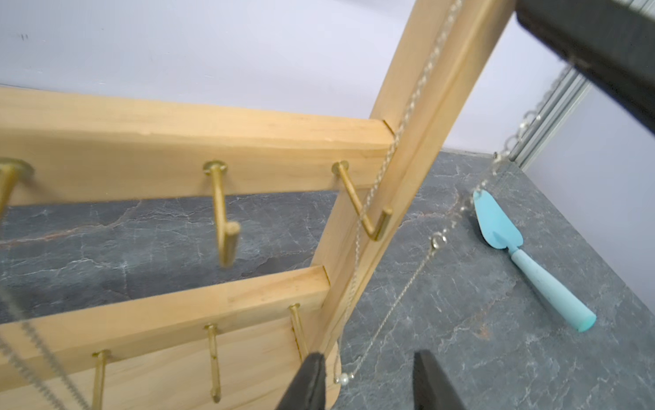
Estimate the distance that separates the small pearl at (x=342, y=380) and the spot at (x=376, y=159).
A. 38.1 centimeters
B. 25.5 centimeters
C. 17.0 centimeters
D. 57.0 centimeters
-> C
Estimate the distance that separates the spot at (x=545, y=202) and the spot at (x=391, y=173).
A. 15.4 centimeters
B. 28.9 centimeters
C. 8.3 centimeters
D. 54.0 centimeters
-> D
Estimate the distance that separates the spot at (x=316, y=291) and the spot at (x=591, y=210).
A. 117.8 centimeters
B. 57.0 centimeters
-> B
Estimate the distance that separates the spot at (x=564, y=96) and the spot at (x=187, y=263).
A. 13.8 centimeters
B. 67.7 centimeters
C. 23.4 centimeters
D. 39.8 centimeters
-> B
